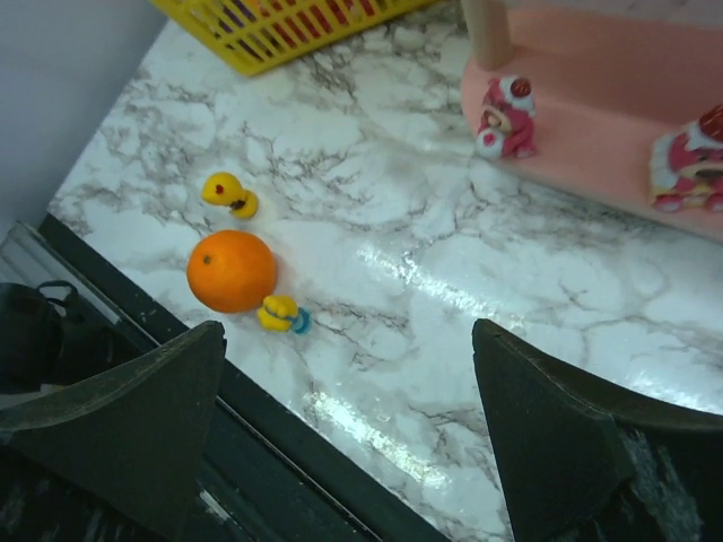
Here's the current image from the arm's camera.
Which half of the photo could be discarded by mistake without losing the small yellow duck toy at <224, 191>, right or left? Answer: right
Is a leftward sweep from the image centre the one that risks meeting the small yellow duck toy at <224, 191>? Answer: yes
